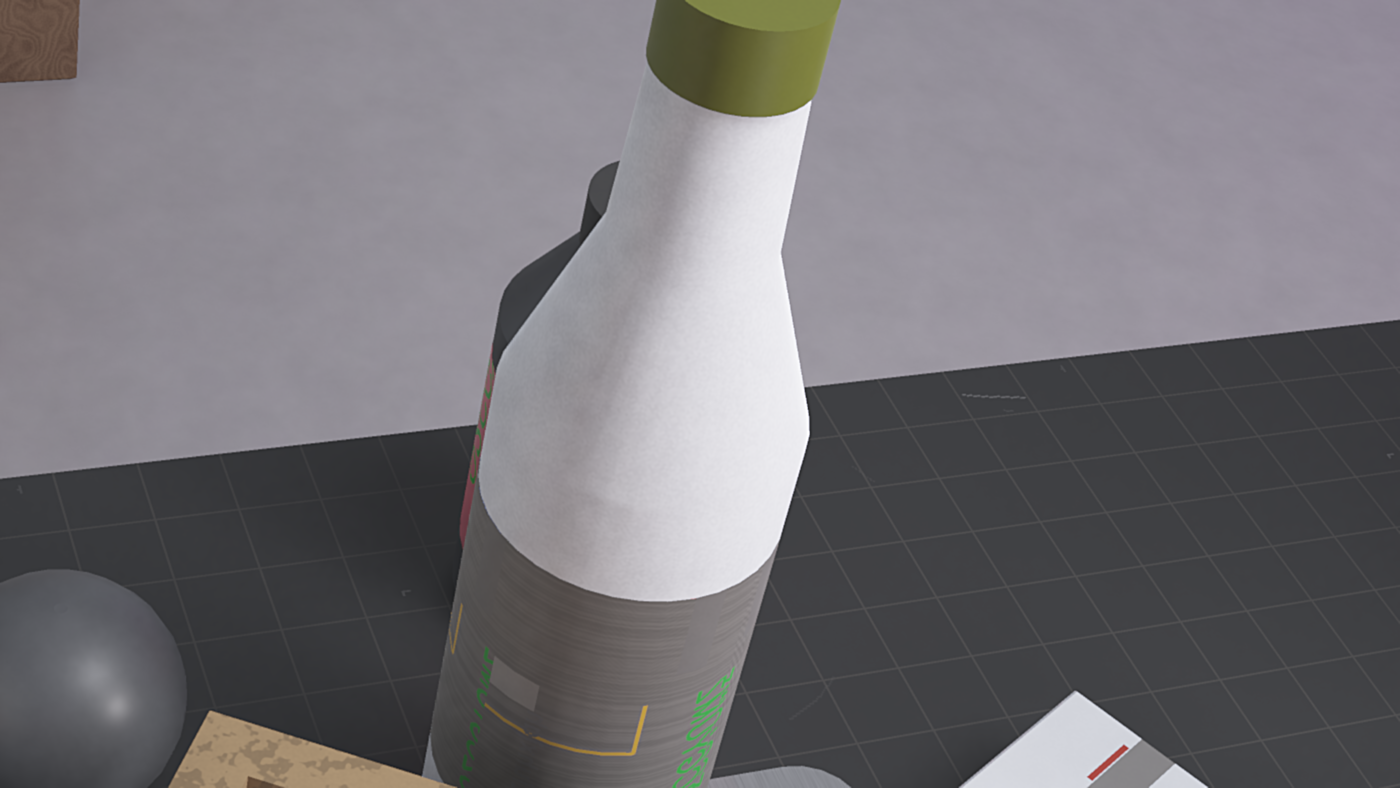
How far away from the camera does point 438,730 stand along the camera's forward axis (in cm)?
53.2

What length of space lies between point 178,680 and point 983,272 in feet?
5.21

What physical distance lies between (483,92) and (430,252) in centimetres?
22.8

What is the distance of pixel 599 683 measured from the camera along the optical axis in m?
0.49

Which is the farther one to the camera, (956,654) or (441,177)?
(441,177)

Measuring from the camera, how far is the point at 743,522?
1.552 ft

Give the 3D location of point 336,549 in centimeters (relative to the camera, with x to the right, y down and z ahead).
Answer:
(-9.0, 3.8, 63.6)

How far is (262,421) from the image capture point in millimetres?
1791

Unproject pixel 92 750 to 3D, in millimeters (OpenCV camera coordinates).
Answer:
(-124, 73, 526)

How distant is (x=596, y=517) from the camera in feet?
1.53

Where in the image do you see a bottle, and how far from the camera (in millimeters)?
[643,435], 458 millimeters

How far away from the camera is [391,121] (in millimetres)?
2090

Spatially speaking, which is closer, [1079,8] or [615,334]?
[615,334]

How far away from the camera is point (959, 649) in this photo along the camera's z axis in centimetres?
65.1

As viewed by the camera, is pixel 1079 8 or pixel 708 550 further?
pixel 1079 8

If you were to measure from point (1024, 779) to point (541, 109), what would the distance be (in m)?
1.61

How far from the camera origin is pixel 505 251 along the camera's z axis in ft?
6.52

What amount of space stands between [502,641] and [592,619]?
2.4cm
